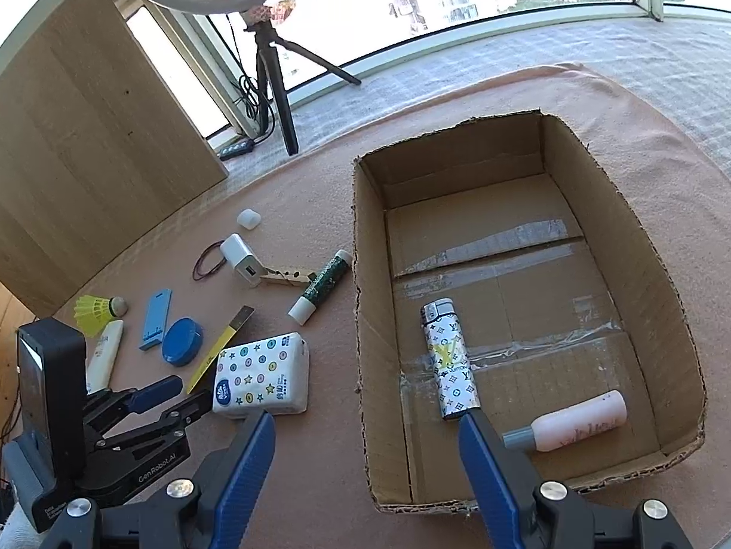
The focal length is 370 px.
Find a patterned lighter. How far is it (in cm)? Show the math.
Position in the image: (448, 361)
Endpoints: (431, 362), (467, 354)
Size in pixels = √((467 - 431)² + (362 - 354)²) = 37 px
Real size ≈ 2.2 cm
Depth = focal length · real size / size in pixels = 370 · 2.2 / 37 = 22.0 cm
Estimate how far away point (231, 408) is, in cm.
25.8
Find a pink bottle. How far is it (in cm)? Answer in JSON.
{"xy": [579, 421], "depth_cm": 16.5}
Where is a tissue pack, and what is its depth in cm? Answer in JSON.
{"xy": [263, 373], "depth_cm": 25.5}
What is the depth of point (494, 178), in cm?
28.8
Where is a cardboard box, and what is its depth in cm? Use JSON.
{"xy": [373, 294], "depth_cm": 23.4}
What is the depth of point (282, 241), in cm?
36.3
